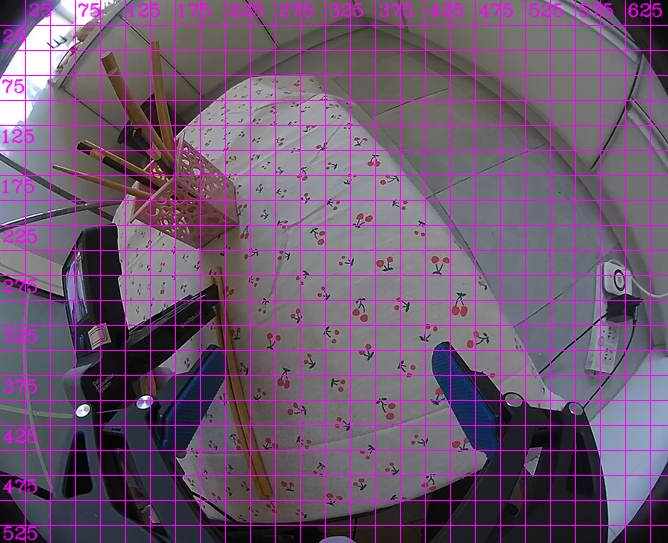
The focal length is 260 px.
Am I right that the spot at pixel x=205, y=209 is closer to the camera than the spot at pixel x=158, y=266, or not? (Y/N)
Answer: Y
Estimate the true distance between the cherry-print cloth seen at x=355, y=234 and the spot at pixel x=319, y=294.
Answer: 2.3 in
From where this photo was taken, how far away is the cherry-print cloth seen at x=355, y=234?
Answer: 8.5 in
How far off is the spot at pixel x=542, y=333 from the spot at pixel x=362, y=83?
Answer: 32.2 in
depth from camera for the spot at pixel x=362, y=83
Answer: 25.2 in
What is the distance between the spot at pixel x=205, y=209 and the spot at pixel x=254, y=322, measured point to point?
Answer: 4.8 in
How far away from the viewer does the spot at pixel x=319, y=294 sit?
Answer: 8.4 in
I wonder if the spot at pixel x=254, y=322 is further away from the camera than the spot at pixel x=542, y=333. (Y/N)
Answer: N
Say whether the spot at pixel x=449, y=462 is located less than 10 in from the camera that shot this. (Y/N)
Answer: Y
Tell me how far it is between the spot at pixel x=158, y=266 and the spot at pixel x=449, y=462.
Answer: 16.0 in
